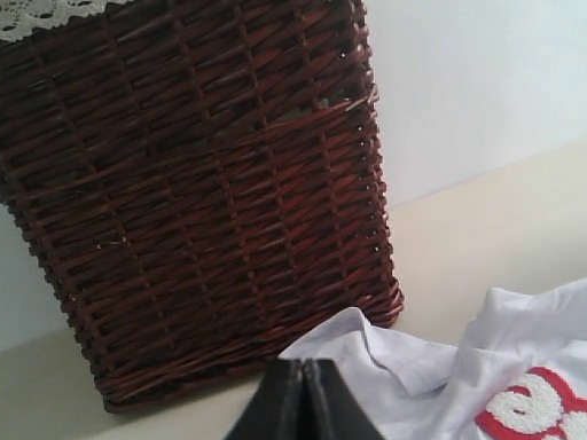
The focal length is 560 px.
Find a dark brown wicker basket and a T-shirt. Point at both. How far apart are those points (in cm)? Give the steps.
Dark brown wicker basket: pixel (179, 149), depth ≈ 39.7 cm
T-shirt: pixel (533, 421), depth ≈ 36.8 cm
Difference in the image plane ≈ 29.7 cm
Depth difference = 39.7 - 36.8 = 2.9 cm
Distance = sqrt(difference in the image plane^2 + depth difference^2) = sqrt(29.7^2 + 2.9^2) = 29.8 cm
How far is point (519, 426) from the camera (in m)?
0.369
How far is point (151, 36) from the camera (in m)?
0.364
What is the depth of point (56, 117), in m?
0.376
